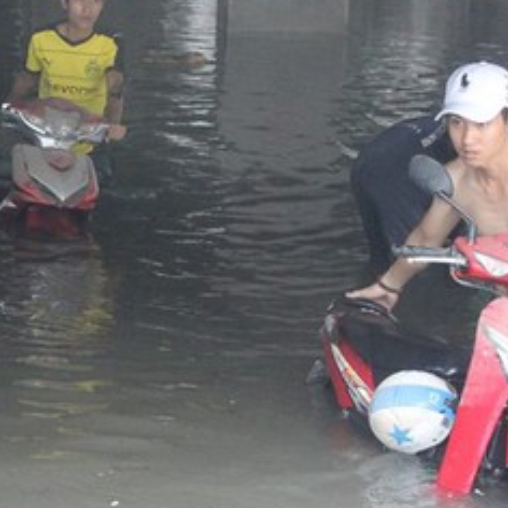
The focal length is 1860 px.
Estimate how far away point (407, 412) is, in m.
5.941
